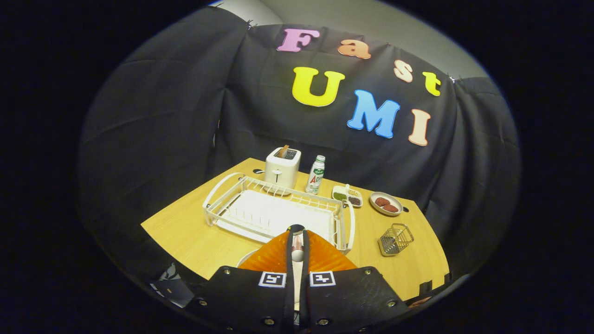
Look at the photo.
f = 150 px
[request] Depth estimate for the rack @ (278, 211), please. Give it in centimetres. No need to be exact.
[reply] 51
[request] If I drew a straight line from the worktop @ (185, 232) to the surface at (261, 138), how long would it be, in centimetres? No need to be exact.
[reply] 77
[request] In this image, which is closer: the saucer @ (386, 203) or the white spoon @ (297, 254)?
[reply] white spoon
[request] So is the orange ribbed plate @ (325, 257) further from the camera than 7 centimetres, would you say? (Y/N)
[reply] Y
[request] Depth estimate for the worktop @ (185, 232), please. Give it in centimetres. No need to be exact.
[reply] 32
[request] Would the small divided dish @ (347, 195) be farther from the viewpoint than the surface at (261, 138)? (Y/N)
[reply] N
